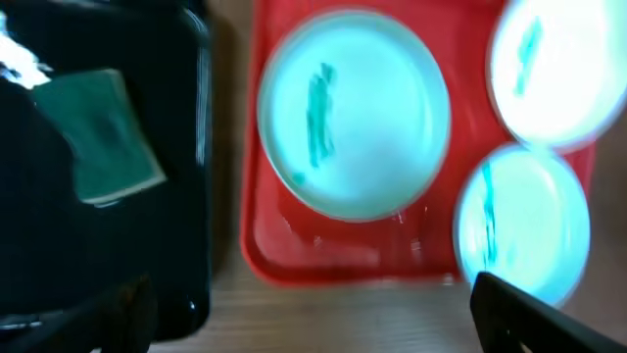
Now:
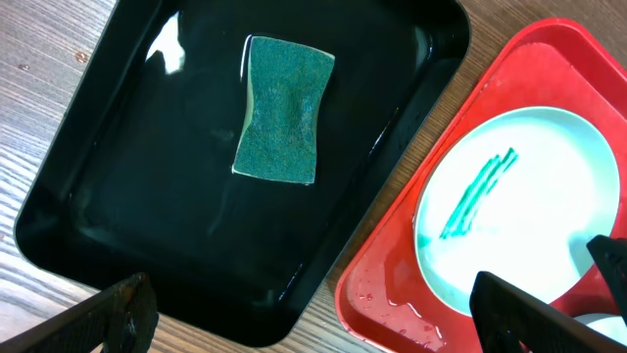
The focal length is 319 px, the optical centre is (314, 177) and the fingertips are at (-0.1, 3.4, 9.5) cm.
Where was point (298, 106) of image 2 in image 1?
[108, 122]
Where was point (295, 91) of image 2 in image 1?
[96, 113]
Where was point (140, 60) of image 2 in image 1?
out of view
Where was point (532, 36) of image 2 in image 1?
out of view
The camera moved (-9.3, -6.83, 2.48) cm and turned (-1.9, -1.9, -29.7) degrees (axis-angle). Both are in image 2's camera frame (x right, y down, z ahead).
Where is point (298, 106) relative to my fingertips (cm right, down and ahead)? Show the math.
Match in image 1: (108, 122)
Lens distortion: small
Without the rotation = (108, 122) rotated by (1.9, 1.9, 29.7) degrees = (176, 21)
Parallax in x = 176 - 298 = -122 px
Pixels from centre = 176 - 314 = -138 px
Depth = (focal length * move right - pixels from centre * move ahead) / parallax = (319 * (-9.3) - (-138) * 2.48) / (-122) = (-2966.7 - (-342.24)) / (-122) = -2624.46 / (-122) = 21.5 cm
Right of the camera = (x - centre x) * depth / focal length = (298 - 314) * 21.5 / 319 = -1.1 cm
Down from the camera = (y - centre y) * depth / focal length = (106 - 177) * 21.5 / 319 = -4.8 cm
Offset = (right, down, depth) - fingertips = (-1.1, -4.8, 21.5) - (-0.1, 3.4, 9.5) = (-1.0, -8.2, 12.0) cm
Would the fingertips close on that exact spot? no
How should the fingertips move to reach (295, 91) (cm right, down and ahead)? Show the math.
Match in image 1: (96, 113)
Lens distortion: small
Without the rotation = (96, 113) rotated by (1.9, 1.9, 29.7) degrees = (170, 7)
Parallax in x = 170 - 295 = -125 px
Pixels from centre = 170 - 314 = -144 px
Depth = (focal length * move right - pixels from centre * move ahead) / parallax = (319 * (-9.3) - (-144) * 2.48) / (-125) = (-2966.7 - (-357.12)) / (-125) = -2609.58 / (-125) = 20.9 cm
Right of the camera = (x - centre x) * depth / focal length = (295 - 314) * 20.9 / 319 = -1.2 cm
Down from the camera = (y - centre y) * depth / focal length = (91 - 177) * 20.9 / 319 = -5.6 cm
Offset = (right, down, depth) - fingertips = (-1.2, -5.6, 20.9) - (-0.1, 3.4, 9.5) = (-1.1, -9.0, 11.4) cm
Would the fingertips close on that exact spot? no
